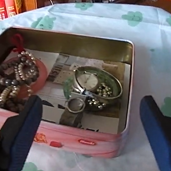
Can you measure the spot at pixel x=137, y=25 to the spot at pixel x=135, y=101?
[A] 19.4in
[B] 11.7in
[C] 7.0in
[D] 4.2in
C
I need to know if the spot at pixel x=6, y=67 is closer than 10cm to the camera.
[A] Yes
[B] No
B
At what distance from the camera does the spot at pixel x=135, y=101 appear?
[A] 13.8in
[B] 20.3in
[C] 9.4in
C
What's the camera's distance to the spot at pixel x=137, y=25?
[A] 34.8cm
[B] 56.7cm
A
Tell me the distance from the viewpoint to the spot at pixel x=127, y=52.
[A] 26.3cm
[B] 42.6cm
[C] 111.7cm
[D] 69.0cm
A
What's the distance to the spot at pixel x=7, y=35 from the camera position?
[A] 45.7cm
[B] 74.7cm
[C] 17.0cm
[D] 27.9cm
D
